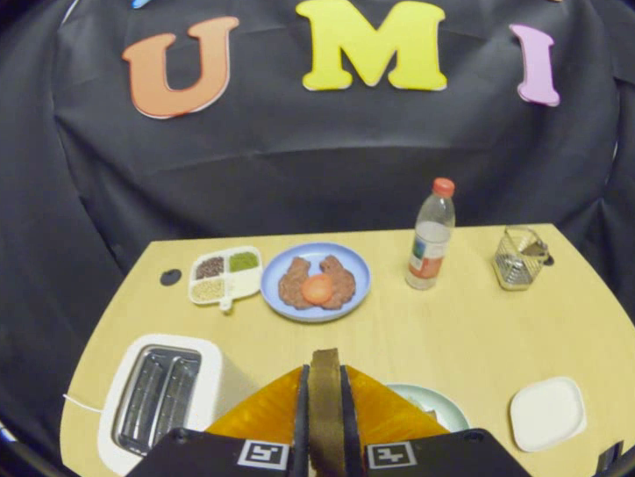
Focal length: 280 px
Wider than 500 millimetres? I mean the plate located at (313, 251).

no

